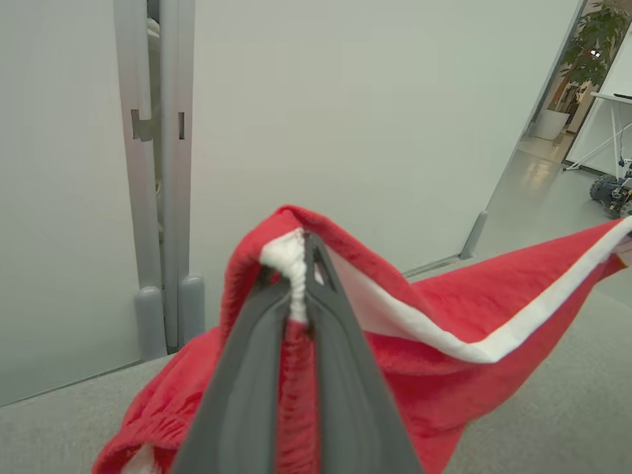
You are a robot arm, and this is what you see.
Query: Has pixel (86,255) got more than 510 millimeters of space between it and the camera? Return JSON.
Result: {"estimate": false}
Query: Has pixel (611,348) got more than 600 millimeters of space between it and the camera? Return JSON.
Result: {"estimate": false}
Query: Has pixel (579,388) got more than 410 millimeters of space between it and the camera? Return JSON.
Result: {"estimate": false}
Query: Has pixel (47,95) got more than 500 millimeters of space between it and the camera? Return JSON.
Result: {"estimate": false}
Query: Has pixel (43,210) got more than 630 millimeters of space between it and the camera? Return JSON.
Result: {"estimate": false}
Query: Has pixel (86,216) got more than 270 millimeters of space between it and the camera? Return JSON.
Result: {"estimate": true}
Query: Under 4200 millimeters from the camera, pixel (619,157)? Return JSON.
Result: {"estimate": true}
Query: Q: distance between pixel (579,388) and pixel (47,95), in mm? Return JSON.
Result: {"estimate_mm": 568}
